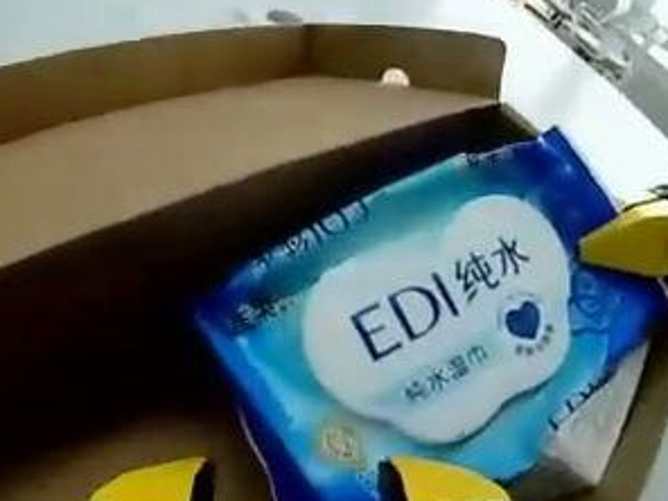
### Find the depth of the open brown cardboard shoe box @ (127, 201). (in millimetres) Digits only.
126

### I'd like the distance from the camera to pixel (120, 493). (in millimetres) Digits only.
84

### Please tell me the depth of pixel (504, 165) as seen from the camera. (in millimetres) Digits only.
181

### Depth comparison between pixel (657, 48) and pixel (558, 7): which is farther?
pixel (558, 7)

### In terms of depth, which comes first from the camera: pixel (644, 55) or pixel (533, 285)?
pixel (533, 285)

### What's the 3D distance pixel (504, 165) to the open brown cardboard shoe box @ (127, 201)? (in millimetres) Digits only.
140

